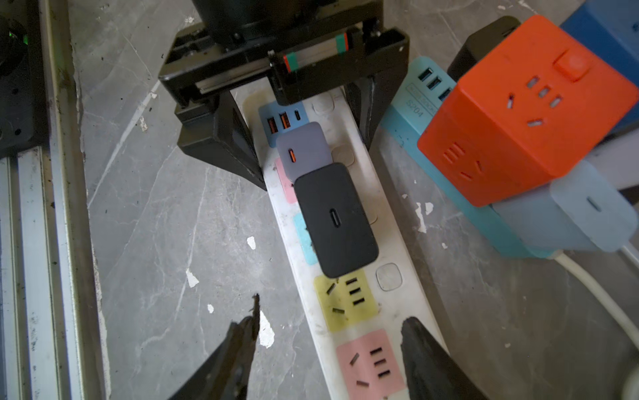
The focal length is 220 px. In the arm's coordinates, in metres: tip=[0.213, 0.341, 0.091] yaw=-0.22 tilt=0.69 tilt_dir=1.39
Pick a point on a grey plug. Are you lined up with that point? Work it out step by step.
Grey plug: at (304, 150)
Where the gripper would land if lowered straight down: (328, 304)
Error right in the image ≈ -0.013 m
Error up in the image ≈ 0.083 m
Image right, in the arm's axes = (cos(yaw), sin(yaw)) = (cos(-0.22), sin(-0.22)) = (0.976, -0.218)
Image up, in the arm's axes = (-sin(yaw), cos(yaw)) = (0.218, 0.976)
Move = error right * image right + error up * image up = -0.013 * (0.976, -0.218) + 0.083 * (0.218, 0.976) = (0.005, 0.084) m
Goal = tip + move = (0.213, 0.341) + (0.005, 0.084) = (0.218, 0.425) m
Distance to move = sqrt(0.005^2 + 0.084^2) = 0.084 m
Lined up (within 0.02 m)? 0.084 >= 0.02, so no
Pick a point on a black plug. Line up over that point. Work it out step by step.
Black plug: at (337, 220)
Where the gripper would land if lowered straight down: (328, 304)
Error right in the image ≈ 0.004 m
Error up in the image ≈ 0.044 m
Image right, in the arm's axes = (cos(yaw), sin(yaw)) = (cos(-0.22), sin(-0.22)) = (0.976, -0.218)
Image up, in the arm's axes = (-sin(yaw), cos(yaw)) = (0.218, 0.976)
Move = error right * image right + error up * image up = 0.004 * (0.976, -0.218) + 0.044 * (0.218, 0.976) = (0.013, 0.042) m
Goal = tip + move = (0.213, 0.341) + (0.013, 0.042) = (0.226, 0.383) m
Distance to move = sqrt(0.013^2 + 0.042^2) = 0.044 m
Lined up already (within 0.02 m)? 0.044 >= 0.02, so no
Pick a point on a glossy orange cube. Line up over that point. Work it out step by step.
Glossy orange cube: at (519, 114)
Where the gripper would land if lowered straight down: (328, 304)
Error right in the image ≈ 0.084 m
Error up in the image ≈ 0.086 m
Image right, in the arm's axes = (cos(yaw), sin(yaw)) = (cos(-0.22), sin(-0.22)) = (0.976, -0.218)
Image up, in the arm's axes = (-sin(yaw), cos(yaw)) = (0.218, 0.976)
Move = error right * image right + error up * image up = 0.084 * (0.976, -0.218) + 0.086 * (0.218, 0.976) = (0.101, 0.066) m
Goal = tip + move = (0.213, 0.341) + (0.101, 0.066) = (0.314, 0.407) m
Distance to move = sqrt(0.101^2 + 0.066^2) = 0.121 m
Lined up already (within 0.02 m)? 0.121 >= 0.02, so no
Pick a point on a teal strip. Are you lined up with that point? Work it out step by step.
Teal strip: at (411, 107)
Where the gripper would land if lowered straight down: (328, 304)
Error right in the image ≈ 0.061 m
Error up in the image ≈ 0.130 m
Image right, in the arm's axes = (cos(yaw), sin(yaw)) = (cos(-0.22), sin(-0.22)) = (0.976, -0.218)
Image up, in the arm's axes = (-sin(yaw), cos(yaw)) = (0.218, 0.976)
Move = error right * image right + error up * image up = 0.061 * (0.976, -0.218) + 0.130 * (0.218, 0.976) = (0.088, 0.114) m
Goal = tip + move = (0.213, 0.341) + (0.088, 0.114) = (0.301, 0.455) m
Distance to move = sqrt(0.088^2 + 0.114^2) = 0.144 m
Lined up (within 0.02 m)? 0.144 >= 0.02, so no
